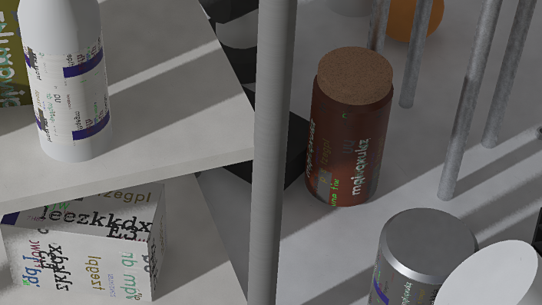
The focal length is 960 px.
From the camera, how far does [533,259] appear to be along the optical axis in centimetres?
51.5

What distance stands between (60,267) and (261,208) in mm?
209

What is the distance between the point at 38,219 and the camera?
29.48 inches

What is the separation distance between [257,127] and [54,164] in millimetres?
130

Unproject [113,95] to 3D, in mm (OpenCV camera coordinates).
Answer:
(-107, -39, 651)

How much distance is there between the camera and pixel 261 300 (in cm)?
72.4

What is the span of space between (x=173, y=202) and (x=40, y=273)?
0.144m

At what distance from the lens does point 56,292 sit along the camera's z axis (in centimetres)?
79.2

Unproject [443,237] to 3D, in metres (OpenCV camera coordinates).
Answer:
(0.129, 0.064, 0.722)

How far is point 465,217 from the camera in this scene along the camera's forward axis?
0.886 m

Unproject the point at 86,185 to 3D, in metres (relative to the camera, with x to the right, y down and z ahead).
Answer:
(-0.114, 0.020, 0.593)

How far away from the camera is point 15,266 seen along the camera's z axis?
779mm

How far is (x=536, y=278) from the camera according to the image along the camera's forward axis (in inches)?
19.83

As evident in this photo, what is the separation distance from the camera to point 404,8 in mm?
1020

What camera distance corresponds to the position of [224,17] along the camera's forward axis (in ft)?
3.111
